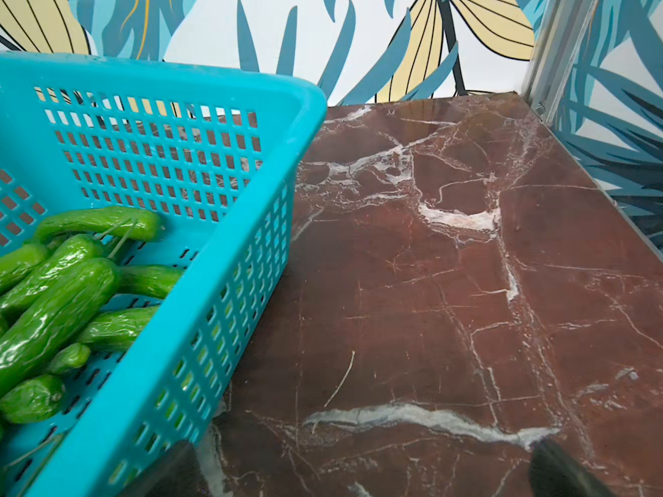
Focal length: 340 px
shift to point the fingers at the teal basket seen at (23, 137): Left: 24.6 cm; up: 5.5 cm.
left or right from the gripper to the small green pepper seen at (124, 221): Left.
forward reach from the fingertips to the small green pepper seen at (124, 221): 16.2 cm.
